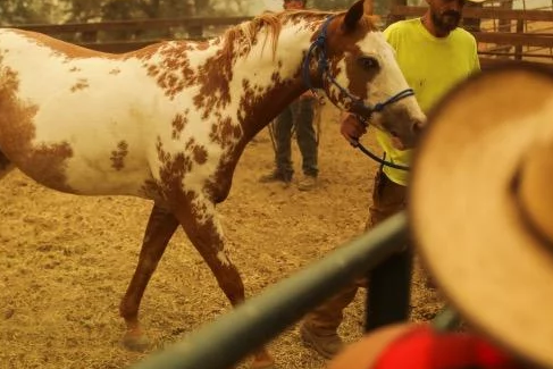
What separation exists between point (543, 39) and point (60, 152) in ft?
20.7

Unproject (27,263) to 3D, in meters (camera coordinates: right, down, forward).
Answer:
(-1.77, 0.56, 4.63)

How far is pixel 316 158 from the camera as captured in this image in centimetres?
683

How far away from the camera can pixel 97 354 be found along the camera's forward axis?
346cm

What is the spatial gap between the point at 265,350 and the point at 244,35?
5.20 ft

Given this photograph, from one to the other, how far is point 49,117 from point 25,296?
4.65 feet

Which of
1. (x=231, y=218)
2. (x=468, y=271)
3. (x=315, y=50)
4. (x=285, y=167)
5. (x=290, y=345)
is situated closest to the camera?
(x=468, y=271)

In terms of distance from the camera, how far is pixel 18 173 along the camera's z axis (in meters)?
7.11

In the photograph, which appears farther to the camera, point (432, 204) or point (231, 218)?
point (231, 218)

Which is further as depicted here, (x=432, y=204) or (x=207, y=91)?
(x=207, y=91)

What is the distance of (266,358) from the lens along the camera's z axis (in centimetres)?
314

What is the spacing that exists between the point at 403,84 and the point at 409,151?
0.36 metres

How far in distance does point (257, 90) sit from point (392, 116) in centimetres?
67

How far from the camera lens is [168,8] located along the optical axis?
2429 cm

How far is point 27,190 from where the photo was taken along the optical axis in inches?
252

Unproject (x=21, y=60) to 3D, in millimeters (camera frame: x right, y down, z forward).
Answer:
(-1384, -677, 3446)

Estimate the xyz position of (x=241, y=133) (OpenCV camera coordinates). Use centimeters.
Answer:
(-17, -26, 311)

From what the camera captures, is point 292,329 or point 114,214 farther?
point 114,214

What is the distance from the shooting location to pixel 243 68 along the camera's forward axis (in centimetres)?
308

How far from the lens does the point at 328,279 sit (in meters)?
0.98

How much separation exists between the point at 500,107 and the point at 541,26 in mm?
25667

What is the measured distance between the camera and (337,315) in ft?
10.9

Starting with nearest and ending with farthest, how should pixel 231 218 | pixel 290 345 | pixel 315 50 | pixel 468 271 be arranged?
pixel 468 271
pixel 315 50
pixel 290 345
pixel 231 218
